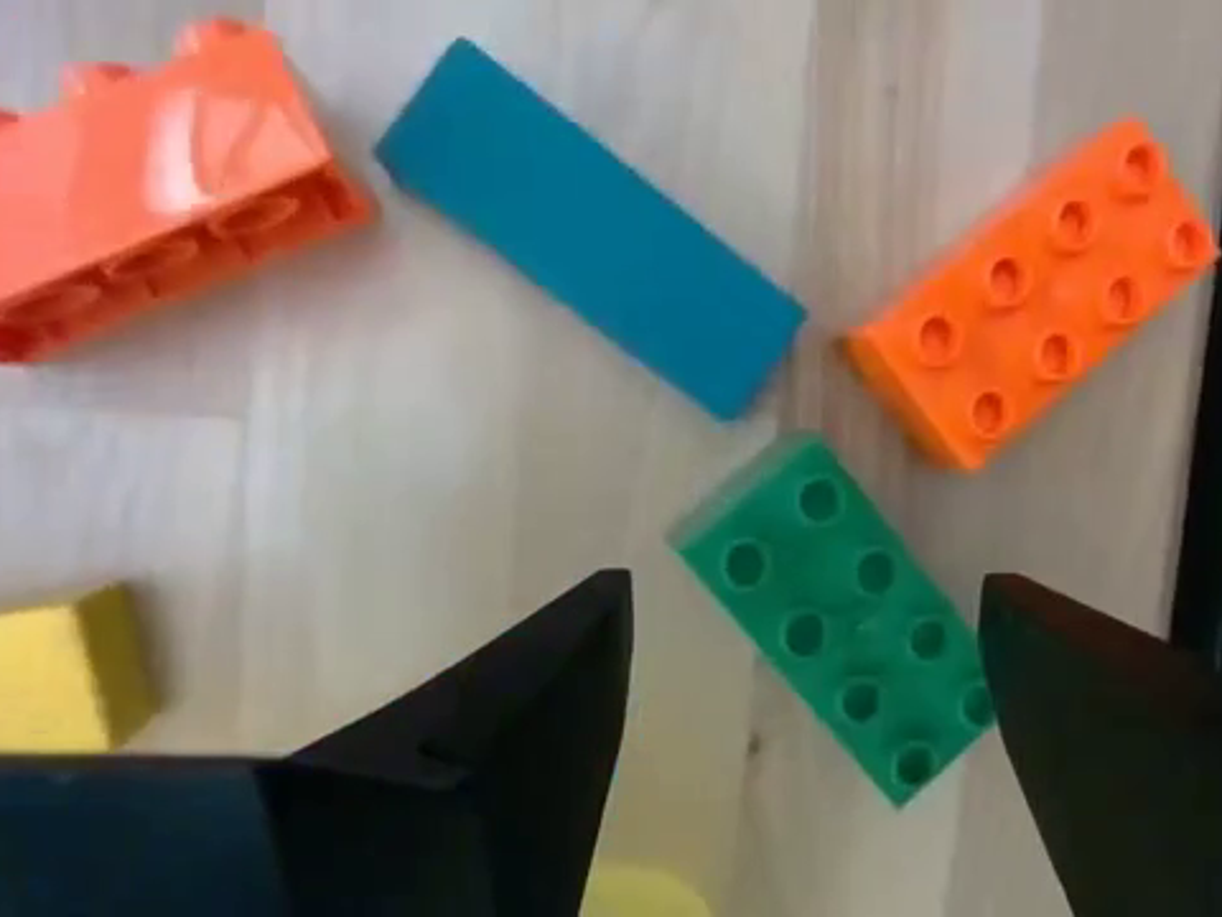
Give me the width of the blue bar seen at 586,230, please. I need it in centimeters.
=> 2.5 centimeters
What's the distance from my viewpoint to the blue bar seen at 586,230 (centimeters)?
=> 13.4 centimeters
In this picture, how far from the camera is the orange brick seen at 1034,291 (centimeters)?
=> 14.5 centimeters
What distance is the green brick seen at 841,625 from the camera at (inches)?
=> 5.5 inches
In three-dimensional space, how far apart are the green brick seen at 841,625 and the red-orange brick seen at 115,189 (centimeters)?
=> 12.2 centimeters
